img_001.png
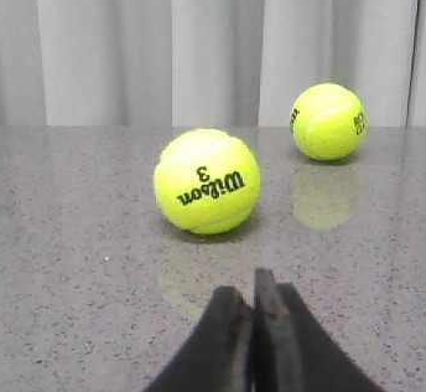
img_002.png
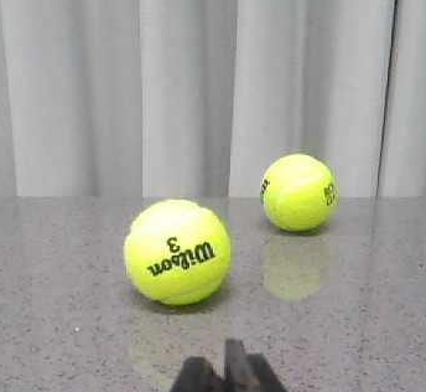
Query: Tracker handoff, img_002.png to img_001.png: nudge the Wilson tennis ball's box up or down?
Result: Up.
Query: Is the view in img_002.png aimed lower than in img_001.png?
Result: No.
